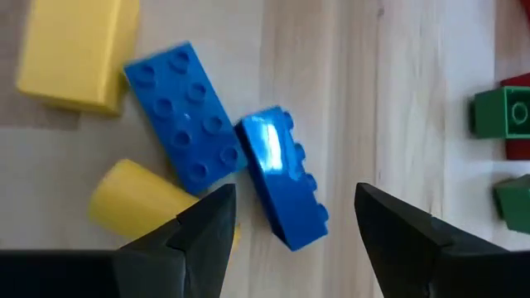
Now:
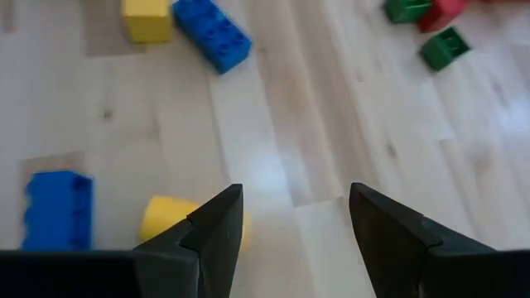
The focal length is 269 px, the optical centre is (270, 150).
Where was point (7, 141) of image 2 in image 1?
out of view
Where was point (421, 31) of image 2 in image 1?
[506, 158]
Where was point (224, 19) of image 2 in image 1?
[214, 113]
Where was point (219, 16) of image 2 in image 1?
[206, 105]
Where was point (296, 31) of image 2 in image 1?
[331, 129]
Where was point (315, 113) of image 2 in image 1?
[317, 272]
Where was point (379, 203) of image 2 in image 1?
on the gripper
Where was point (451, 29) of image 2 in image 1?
out of view
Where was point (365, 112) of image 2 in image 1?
hidden
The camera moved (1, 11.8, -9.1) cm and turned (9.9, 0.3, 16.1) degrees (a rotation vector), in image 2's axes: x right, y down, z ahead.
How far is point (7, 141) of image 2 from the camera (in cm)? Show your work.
In image 1: out of view, so can't triangulate
Estimated depth ≈ 17.8 cm
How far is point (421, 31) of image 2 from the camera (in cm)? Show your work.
In image 1: (506, 158)
Lens distortion: small
Without the rotation = (506, 158) rotated by (-9.9, -0.3, -16.1) degrees = (503, 138)
Parallax in y = 138 − 31 = 107 px
Pixels from centre = 138 − 150 = -12 px
Depth = (focal length × move down − pixels from centre × move ahead) ÷ parallax = (269 × 11.8 − (-12) × (-9.1)) ÷ 107 = (3174.2 − 109.2) ÷ 107 = 3065 ÷ 107 = 28.6 cm
